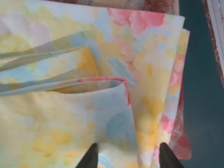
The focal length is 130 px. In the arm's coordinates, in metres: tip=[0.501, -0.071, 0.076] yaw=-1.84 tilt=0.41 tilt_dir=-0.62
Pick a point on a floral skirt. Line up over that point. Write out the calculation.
Floral skirt: pixel (59, 115)
Spot straight below the gripper: (124, 152)
Error right in the image ~ -0.046 m
Error up in the image ~ 0.028 m
Image right, in the arm's axes = (cos(yaw), sin(yaw)) = (cos(-1.84), sin(-1.84)) = (-0.266, -0.964)
Image up, in the arm's axes = (-sin(yaw), cos(yaw)) = (0.964, -0.266)
Move = error right * image right + error up * image up = -0.046 * (-0.266, -0.964) + 0.028 * (0.964, -0.266) = (0.039, 0.037) m
Target = tip + move = (0.501, -0.071) + (0.039, 0.037) = (0.540, -0.034) m
Distance to move = sqrt(0.039**2 + 0.037**2) = 0.054 m
Lined up already (within 0.02 m)? 0.054 >= 0.02, so no
